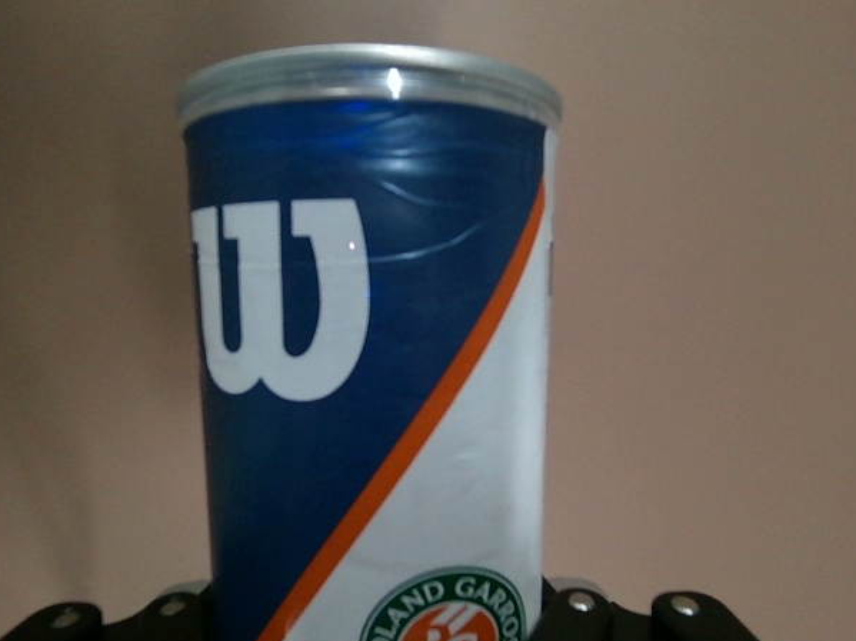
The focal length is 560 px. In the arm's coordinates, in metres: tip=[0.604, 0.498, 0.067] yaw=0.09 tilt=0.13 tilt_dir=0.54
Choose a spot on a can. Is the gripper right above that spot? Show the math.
Can: pixel (372, 179)
Where the gripper would land: (375, 472)
Gap right in the picture ≈ -0.005 m
Gap up in the picture ≈ 0.089 m
Picture right, in the arm's axes = (cos(yaw), sin(yaw)) = (cos(0.09), sin(0.09)) = (0.996, 0.090)
Picture up, in the arm's axes = (-sin(yaw), cos(yaw)) = (-0.090, 0.996)
Move = gap right × picture right + gap up × picture up = -0.005 × (0.996, 0.090) + 0.089 × (-0.090, 0.996) = (-0.013, 0.088) m
Goal = tip + move = (0.604, 0.498) + (-0.013, 0.088) = (0.591, 0.586) m
Distance to move = √((-0.013)² + 0.088²) = 0.089 m
Lined up (within 0.02 m)? 0.089 ≥ 0.02, so no
